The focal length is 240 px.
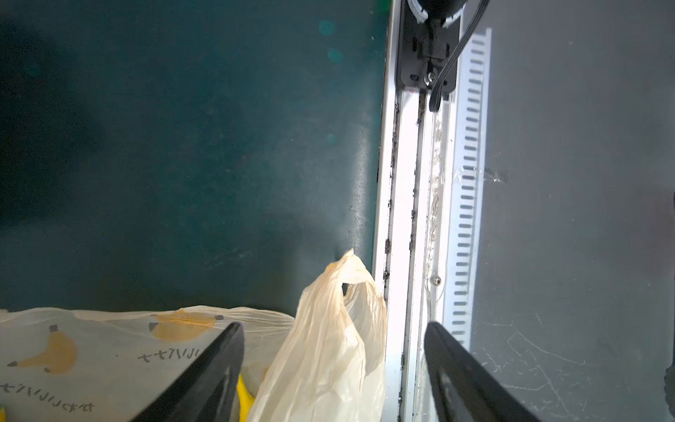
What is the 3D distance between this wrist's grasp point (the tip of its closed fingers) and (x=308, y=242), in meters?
0.16

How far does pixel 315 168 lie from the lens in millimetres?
254

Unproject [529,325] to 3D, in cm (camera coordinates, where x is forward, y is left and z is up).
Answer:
(31.2, -25.9, -14.9)

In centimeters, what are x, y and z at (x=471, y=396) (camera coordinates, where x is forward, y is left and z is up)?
(6.6, -3.9, -5.1)

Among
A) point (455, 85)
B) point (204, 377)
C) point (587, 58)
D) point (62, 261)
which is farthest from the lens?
point (587, 58)

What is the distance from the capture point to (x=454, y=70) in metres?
0.27

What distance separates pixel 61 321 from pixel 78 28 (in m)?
0.25

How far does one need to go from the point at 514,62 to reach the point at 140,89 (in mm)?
420

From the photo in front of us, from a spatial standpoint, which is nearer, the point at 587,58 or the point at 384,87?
the point at 384,87

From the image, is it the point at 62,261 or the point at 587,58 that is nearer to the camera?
the point at 62,261

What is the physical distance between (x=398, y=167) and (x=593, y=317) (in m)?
0.35

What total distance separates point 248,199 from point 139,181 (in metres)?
0.10

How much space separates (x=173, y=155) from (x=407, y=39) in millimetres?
269

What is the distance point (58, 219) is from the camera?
21.4cm

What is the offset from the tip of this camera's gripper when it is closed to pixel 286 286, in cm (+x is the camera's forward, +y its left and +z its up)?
(15.8, 5.0, -3.1)

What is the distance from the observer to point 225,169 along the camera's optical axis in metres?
0.24

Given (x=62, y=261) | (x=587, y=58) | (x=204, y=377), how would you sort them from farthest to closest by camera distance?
(x=587, y=58) > (x=62, y=261) > (x=204, y=377)

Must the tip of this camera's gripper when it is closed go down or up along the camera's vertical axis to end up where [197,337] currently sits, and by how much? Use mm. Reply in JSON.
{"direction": "down", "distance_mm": 73}

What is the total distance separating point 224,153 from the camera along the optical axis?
237mm

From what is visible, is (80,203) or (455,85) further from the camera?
(455,85)

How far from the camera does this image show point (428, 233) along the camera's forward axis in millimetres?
280

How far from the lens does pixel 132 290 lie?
0.23 meters

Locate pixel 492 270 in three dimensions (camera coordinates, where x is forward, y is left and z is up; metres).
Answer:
(0.300, -0.202, -0.079)

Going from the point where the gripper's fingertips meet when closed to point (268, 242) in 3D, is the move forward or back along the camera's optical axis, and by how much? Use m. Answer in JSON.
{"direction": "forward", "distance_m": 0.154}

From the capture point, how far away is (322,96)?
0.25 m

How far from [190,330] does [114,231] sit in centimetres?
11.3

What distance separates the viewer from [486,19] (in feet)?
0.94
